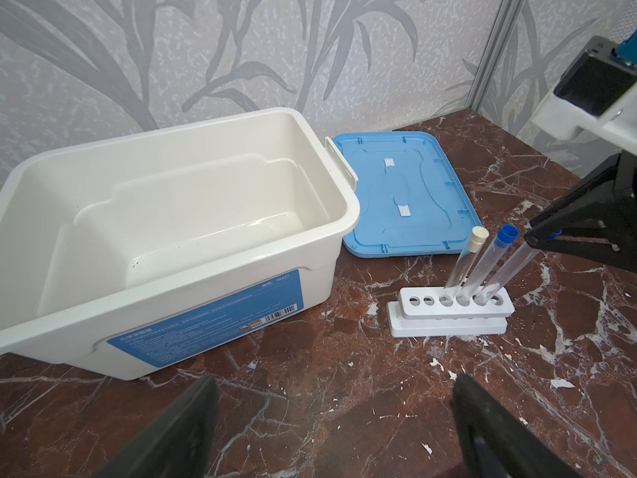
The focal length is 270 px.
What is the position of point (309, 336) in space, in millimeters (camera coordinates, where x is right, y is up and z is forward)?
(-11, -122, 362)

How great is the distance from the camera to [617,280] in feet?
1.292

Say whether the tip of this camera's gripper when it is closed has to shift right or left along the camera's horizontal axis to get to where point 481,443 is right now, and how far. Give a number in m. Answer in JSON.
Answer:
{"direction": "right", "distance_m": 0.042}

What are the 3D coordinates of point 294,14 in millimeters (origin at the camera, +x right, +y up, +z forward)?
(-40, 364, 467)

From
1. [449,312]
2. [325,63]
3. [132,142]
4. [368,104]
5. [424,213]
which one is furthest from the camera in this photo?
[368,104]

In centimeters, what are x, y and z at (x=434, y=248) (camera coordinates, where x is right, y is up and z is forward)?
(19.2, -1.5, 42.9)

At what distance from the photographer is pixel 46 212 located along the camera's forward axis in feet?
1.049

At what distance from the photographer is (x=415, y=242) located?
445 mm

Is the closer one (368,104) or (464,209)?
(464,209)

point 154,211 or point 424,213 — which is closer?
point 154,211

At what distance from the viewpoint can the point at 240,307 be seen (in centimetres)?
29.7

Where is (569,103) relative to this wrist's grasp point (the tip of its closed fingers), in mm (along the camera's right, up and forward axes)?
(152, 130, 63)

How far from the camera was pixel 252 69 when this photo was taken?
19.47 inches

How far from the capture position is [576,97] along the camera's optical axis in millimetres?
154

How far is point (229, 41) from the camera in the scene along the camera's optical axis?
1.494 feet

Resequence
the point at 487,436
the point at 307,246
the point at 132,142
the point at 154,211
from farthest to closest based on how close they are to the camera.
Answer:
the point at 154,211
the point at 132,142
the point at 307,246
the point at 487,436

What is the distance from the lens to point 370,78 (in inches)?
23.69

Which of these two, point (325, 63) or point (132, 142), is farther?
point (325, 63)

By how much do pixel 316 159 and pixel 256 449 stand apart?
0.307 metres

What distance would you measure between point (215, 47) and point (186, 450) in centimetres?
52.8

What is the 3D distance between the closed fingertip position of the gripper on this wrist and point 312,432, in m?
0.253

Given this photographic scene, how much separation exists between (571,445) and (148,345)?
0.461 metres

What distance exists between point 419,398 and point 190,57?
574 millimetres

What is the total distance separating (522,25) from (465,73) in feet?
0.462

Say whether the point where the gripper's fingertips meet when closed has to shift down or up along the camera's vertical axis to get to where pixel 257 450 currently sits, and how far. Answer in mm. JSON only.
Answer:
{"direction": "down", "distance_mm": 160}

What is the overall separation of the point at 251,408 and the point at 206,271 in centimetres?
18.4

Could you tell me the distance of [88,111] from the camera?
1.449 feet
